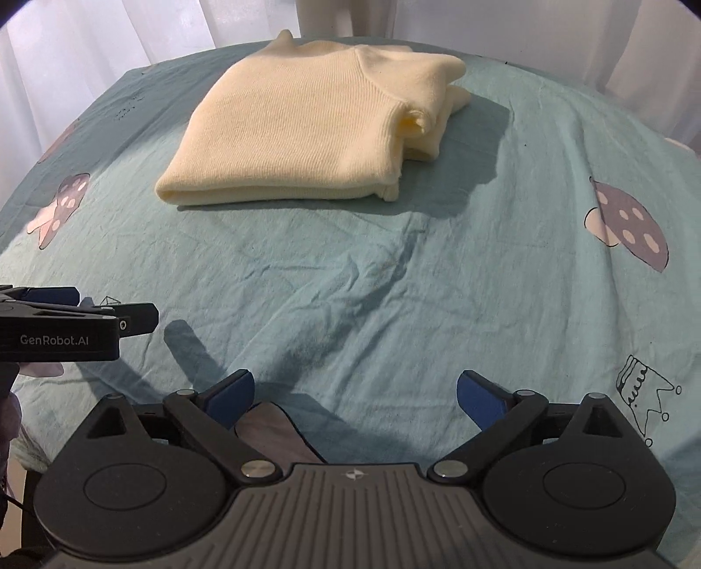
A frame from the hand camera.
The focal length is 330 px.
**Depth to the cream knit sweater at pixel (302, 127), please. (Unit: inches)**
About 8.5 inches

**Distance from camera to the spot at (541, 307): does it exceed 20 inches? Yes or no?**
No

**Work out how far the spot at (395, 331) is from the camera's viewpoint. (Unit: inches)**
About 7.2 inches

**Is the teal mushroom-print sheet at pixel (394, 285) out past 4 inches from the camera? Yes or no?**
Yes

